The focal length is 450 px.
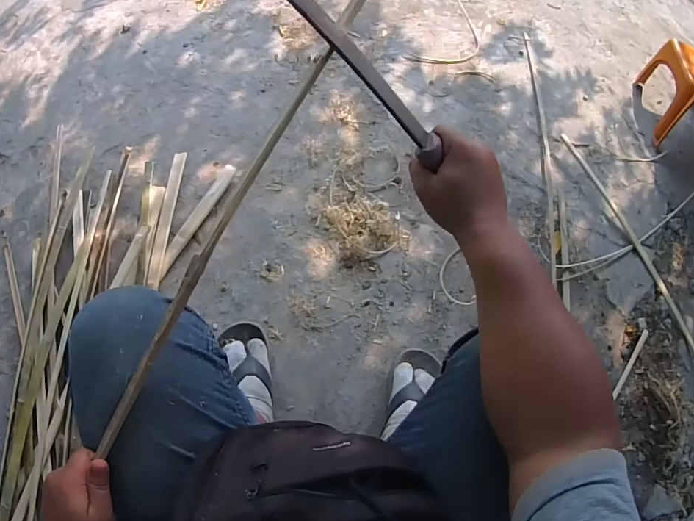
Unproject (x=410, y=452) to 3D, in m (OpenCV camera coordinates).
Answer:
(0.070, 0.198, 0.435)

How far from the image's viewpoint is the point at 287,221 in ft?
2.930

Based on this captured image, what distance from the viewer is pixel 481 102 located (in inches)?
40.97

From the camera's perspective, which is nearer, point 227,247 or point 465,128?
point 227,247

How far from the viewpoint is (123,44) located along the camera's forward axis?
1.038 meters

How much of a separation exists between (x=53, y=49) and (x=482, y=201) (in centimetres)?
127.7

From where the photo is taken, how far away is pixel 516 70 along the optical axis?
109.0 cm

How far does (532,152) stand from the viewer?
0.997 metres

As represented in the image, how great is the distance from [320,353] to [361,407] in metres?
0.126

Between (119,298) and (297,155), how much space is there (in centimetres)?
63.1

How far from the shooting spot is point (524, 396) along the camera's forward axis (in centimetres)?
33.5

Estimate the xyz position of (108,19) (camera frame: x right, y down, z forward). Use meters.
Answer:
(-0.699, -0.726, 1.077)

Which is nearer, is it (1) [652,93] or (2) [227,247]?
(2) [227,247]

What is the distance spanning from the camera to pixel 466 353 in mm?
478

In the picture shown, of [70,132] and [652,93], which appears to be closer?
[70,132]

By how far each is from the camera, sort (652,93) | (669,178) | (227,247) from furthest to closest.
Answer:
(652,93), (669,178), (227,247)

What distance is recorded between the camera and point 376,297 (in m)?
0.858

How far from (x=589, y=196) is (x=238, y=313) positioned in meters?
0.835

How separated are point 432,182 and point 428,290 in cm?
47.7

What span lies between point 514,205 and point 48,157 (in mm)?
1082

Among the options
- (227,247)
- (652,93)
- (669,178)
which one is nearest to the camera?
(227,247)

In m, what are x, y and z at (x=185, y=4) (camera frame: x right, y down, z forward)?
(-0.455, -0.750, 1.108)

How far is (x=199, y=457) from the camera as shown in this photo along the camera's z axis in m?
0.364
